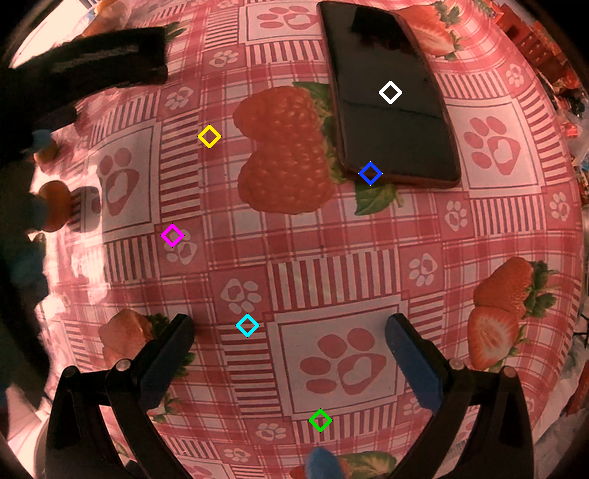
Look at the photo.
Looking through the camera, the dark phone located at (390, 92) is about 26 centimeters away.
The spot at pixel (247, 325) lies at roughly 29 centimeters from the camera.
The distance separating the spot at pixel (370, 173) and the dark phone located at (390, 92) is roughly 15 centimeters.
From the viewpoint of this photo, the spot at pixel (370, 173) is 26 centimeters away.
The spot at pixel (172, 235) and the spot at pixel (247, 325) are 16 centimeters apart.
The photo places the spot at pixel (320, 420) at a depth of 29 centimeters.
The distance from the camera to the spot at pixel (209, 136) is 28 centimeters.
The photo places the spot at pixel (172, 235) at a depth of 28 centimeters.
